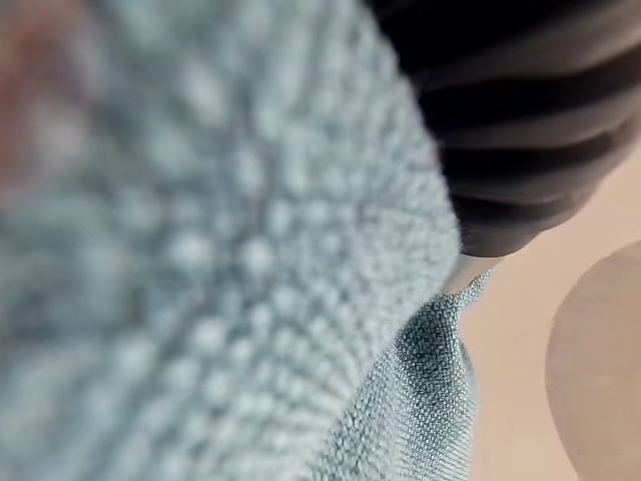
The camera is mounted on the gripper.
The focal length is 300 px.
What's the depth of point column 231, row 379 in this frame?
[1] 1.2 inches
[2] 7.3 inches
[3] 4.1 inches
[4] 2.2 inches
4
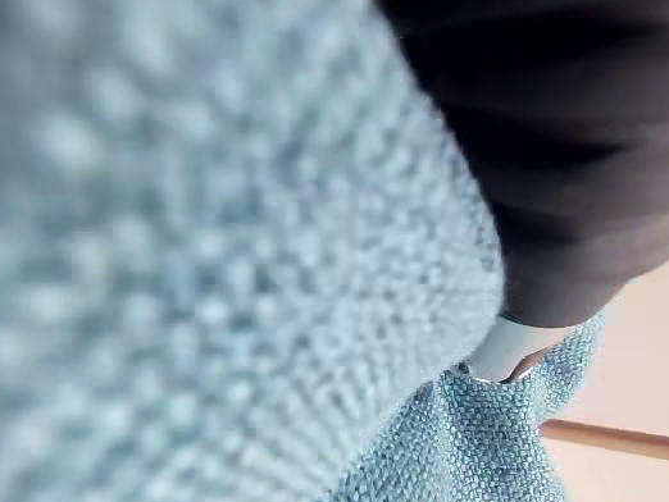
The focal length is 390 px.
What's the depth of point column 194, row 74 in this frame?
[1] 2.7 inches
[2] 1.9 inches
[3] 1.3 inches
2
